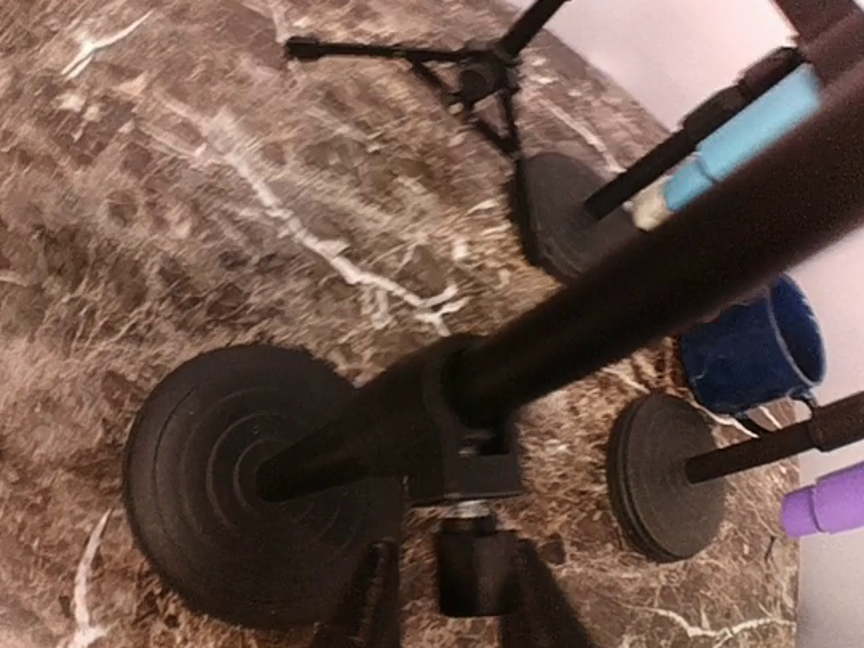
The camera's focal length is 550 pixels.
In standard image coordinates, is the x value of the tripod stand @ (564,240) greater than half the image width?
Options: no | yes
yes
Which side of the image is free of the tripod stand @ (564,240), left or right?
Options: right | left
left
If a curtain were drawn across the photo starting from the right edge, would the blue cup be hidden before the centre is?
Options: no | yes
yes
